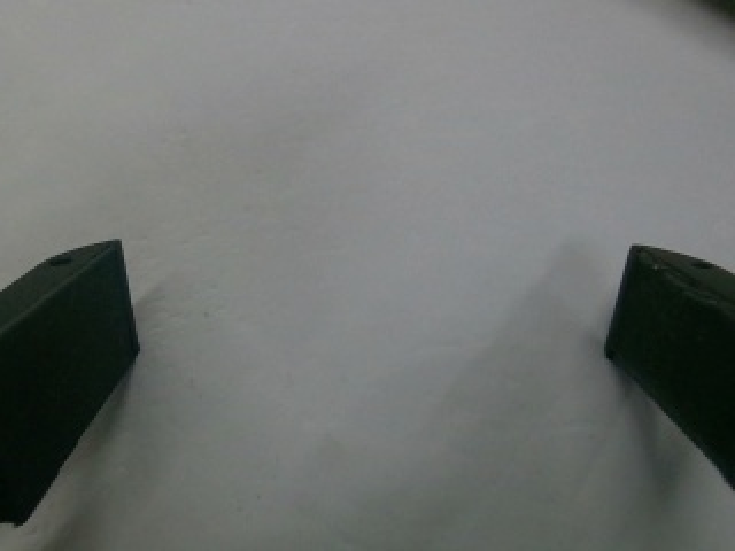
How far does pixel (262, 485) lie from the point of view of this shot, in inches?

I'd say 3.4 in.

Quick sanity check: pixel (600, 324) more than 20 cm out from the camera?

no

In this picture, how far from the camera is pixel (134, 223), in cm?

The depth is 10.5 cm.

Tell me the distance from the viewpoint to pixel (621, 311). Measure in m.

Approximately 0.086 m.

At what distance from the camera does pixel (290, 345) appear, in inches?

It's roughly 3.8 in from the lens.

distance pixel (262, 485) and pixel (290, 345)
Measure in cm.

That's roughly 2.6 cm.

